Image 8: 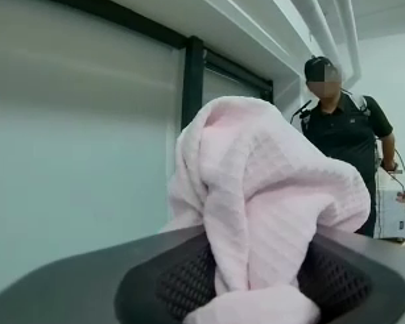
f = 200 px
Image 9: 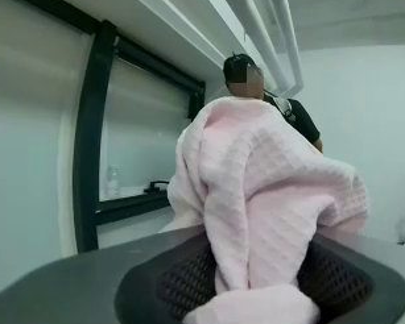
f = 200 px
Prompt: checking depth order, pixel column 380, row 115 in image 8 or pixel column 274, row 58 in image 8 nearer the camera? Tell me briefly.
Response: pixel column 380, row 115 in image 8

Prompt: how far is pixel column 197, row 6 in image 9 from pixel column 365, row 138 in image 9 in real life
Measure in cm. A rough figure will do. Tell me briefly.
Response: My estimate is 223 cm.

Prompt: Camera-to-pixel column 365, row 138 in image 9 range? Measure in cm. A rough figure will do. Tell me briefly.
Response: 181 cm from the camera.

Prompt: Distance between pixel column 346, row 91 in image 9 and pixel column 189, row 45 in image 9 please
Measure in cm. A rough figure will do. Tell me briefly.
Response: Straight line: 202 cm.

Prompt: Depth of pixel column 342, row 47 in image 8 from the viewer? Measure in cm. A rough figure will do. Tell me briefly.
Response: 194 cm from the camera.

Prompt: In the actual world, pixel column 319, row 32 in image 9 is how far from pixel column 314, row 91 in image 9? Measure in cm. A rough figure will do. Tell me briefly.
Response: Just about 91 cm.

